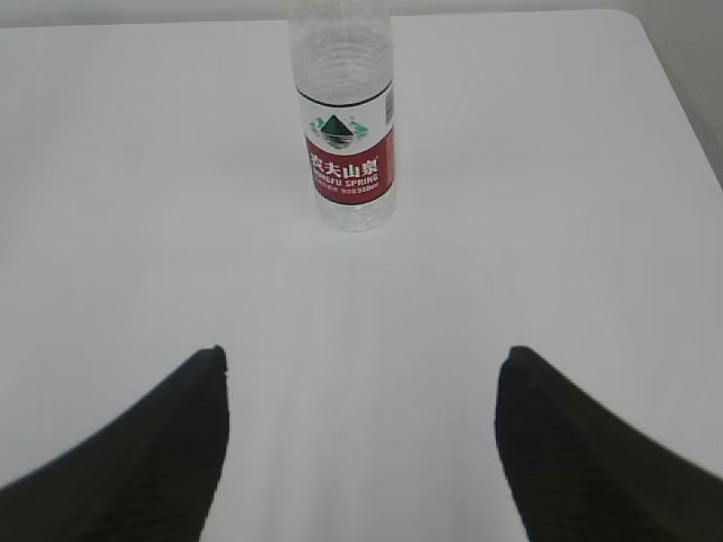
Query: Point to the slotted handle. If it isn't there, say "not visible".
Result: not visible
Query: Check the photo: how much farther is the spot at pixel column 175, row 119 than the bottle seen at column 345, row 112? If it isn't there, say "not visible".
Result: 18.5 cm
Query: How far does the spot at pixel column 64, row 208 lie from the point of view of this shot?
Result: 46.1 cm
